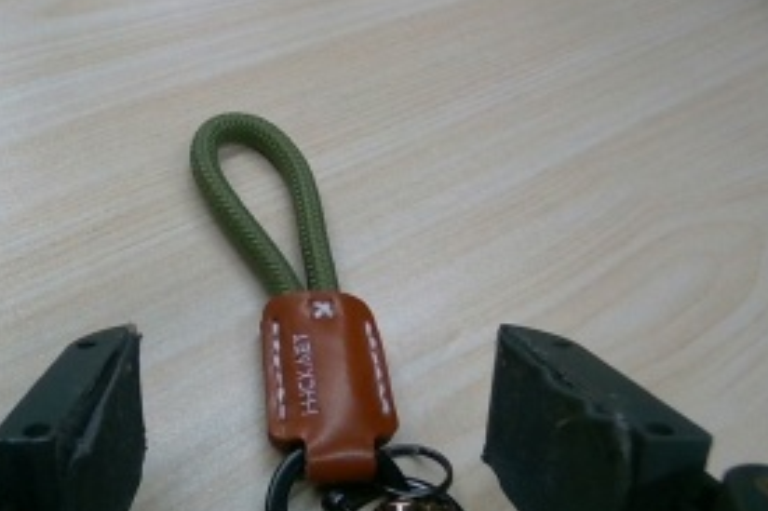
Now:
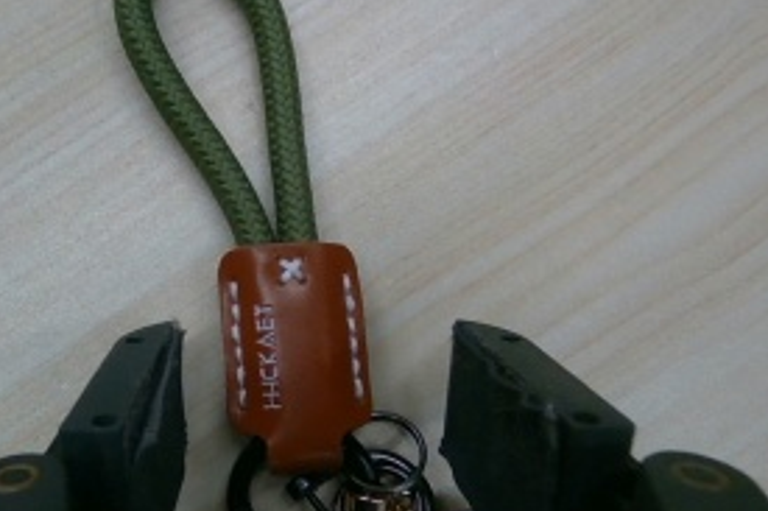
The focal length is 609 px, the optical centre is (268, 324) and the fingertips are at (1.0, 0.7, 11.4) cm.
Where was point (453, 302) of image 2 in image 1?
[458, 364]
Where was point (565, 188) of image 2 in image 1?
[534, 290]
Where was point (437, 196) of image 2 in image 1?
[432, 290]
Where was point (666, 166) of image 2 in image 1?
[609, 279]
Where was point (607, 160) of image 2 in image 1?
[562, 273]
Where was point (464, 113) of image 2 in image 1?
[447, 238]
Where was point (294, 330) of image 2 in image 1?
[327, 352]
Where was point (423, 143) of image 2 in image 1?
[417, 255]
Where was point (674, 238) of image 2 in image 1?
[631, 328]
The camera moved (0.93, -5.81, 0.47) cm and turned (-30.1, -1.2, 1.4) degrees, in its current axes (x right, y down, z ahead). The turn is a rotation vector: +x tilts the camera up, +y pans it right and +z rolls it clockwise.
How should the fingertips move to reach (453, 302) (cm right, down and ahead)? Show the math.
Match in image 1: (458, 364)
Lens distortion: small
With the camera's turn undone = (458, 364) rotated by (30.1, 1.2, -1.4) degrees = (492, 16)
Disparity in y = 16 - 302 = -286 px
Pixels from centre = 16 - 324 = -308 px
Depth = (focal length * move down - pixels from centre * move ahead) / disparity = (609 * (-5.81) - (-308) * 0.47) / (-286) = (-3538.29 - (-144.76)) / (-286) = -3393.53 / (-286) = 11.9 cm
Right of the camera = (x - centre x) * depth / focal length = (453 - 268) * 11.9 / 609 = 3.6 cm
Down from the camera = (y - centre y) * depth / focal length = (302 - 324) * 11.9 / 609 = -0.4 cm
Offset = (right, down, depth) - fingertips = (3.6, -0.4, 11.9) - (1.0, 0.7, 11.4) = (2.6, -1.1, 0.5) cm
Between the fingers? maybe
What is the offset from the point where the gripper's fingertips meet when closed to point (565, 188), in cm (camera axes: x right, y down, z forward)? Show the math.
Match in image 1: (534, 290)
Lens distortion: small
With the camera's turn undone = (534, 290) rotated by (30.1, 1.2, -1.4) degrees = (599, -88)
Disparity in y = -88 - 188 = -276 px
Pixels from centre = -88 - 324 = -412 px
Depth = (focal length * move down - pixels from centre * move ahead) / disparity = (609 * (-5.81) - (-412) * 0.47) / (-276) = (-3538.29 - (-193.64)) / (-276) = -3344.65 / (-276) = 12.1 cm
Right of the camera = (x - centre x) * depth / focal length = (565 - 268) * 12.1 / 609 = 5.9 cm
Down from the camera = (y - centre y) * depth / focal length = (188 - 324) * 12.1 / 609 = -2.7 cm
Offset = (right, down, depth) - fingertips = (5.9, -2.7, 12.1) - (1.0, 0.7, 11.4) = (4.9, -3.4, 0.7) cm
Between the fingers? no
